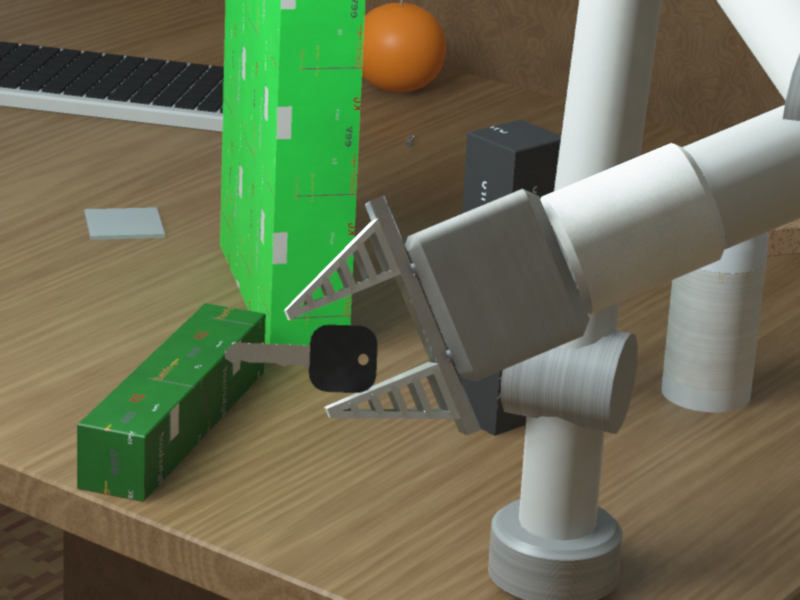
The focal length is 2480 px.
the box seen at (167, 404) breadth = 0.06 m
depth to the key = 0.91 m
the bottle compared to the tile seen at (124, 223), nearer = the bottle
